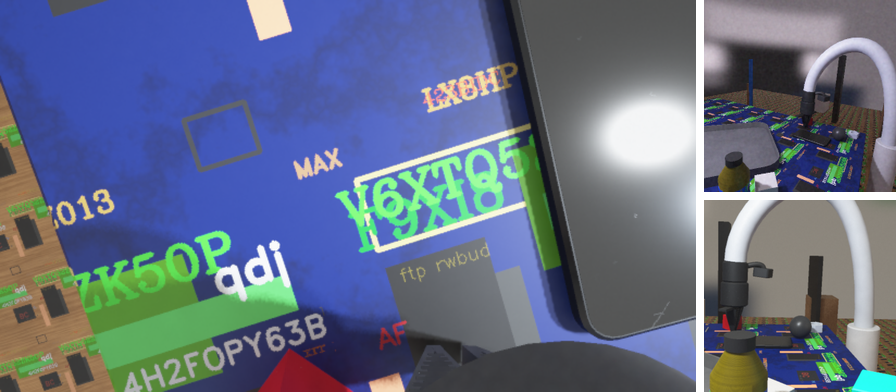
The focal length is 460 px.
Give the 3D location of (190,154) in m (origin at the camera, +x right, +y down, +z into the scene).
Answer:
(-0.048, -0.013, 0.141)

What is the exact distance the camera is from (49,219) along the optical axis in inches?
41.97

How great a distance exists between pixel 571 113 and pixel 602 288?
54 mm

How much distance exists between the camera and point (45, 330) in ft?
3.562

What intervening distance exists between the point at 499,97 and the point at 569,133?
0.023 meters

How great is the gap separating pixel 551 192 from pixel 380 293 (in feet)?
0.198

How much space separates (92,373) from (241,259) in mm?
1182

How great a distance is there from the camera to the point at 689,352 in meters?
0.151

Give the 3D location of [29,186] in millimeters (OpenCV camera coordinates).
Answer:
(-729, -21, 1059)

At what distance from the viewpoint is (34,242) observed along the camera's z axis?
3.507 feet

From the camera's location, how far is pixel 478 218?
0.476ft

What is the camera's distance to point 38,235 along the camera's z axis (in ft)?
3.504

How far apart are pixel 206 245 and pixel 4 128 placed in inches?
46.36

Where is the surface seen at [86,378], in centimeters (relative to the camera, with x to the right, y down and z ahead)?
(-62.1, 43.3, 109.8)

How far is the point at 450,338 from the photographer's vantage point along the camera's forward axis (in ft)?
0.485

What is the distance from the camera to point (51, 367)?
109.3 cm

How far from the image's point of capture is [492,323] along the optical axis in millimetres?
148
